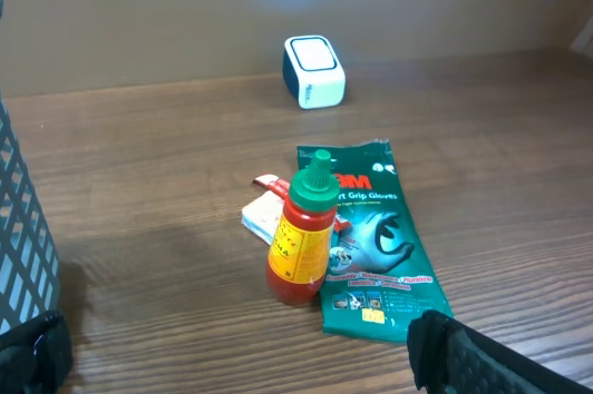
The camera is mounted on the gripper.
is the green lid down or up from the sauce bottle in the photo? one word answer up
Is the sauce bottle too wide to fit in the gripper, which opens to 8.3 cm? no
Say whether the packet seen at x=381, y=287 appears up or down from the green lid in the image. down
